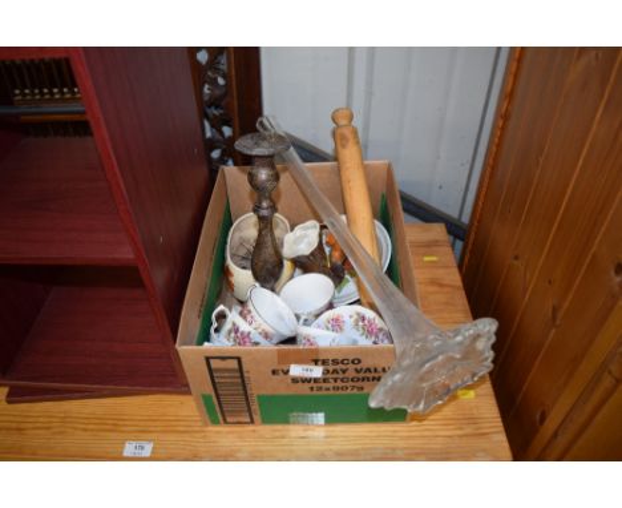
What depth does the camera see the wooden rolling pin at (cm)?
114.9
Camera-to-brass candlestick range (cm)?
103.4
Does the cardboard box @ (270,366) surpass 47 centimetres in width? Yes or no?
No.
